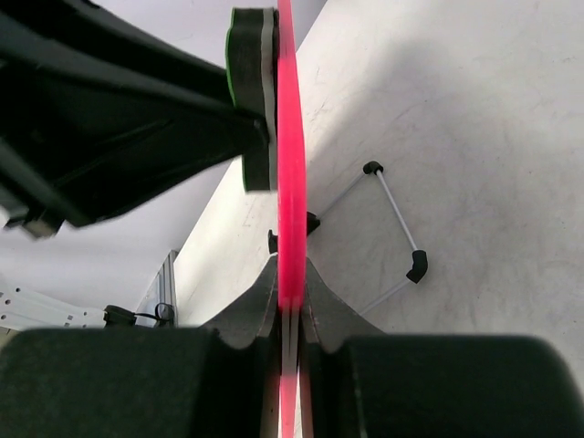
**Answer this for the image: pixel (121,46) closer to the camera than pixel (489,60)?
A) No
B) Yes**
B)

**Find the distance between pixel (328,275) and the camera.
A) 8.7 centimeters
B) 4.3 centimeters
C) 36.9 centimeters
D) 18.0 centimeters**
C)

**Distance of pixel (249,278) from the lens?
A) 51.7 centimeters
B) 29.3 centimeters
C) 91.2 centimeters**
A)

